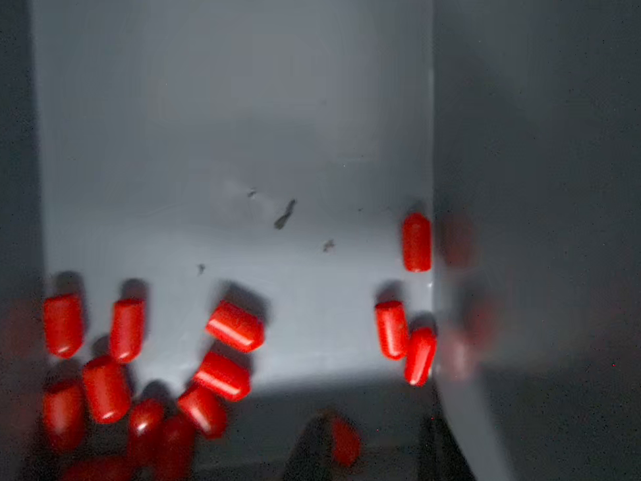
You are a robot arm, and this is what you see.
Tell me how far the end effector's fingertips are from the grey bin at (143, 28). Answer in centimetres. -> Looks like 13.2 centimetres.
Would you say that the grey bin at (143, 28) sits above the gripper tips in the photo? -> Yes.
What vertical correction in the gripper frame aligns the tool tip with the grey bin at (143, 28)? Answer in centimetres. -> It's 6.8 centimetres up.
